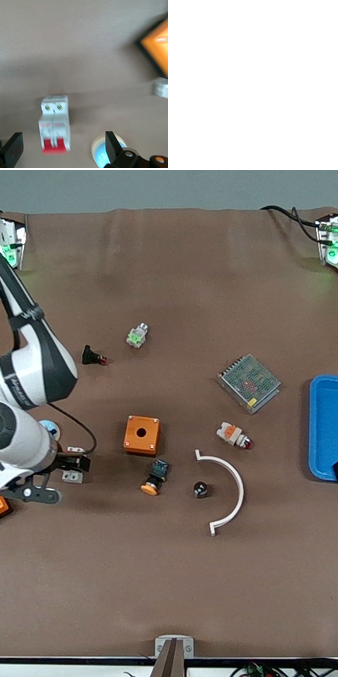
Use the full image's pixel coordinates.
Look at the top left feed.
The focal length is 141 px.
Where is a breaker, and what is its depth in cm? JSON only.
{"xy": [54, 126], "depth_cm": 18.6}
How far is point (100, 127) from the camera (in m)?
0.25
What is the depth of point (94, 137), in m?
0.26
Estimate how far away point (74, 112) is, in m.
0.25
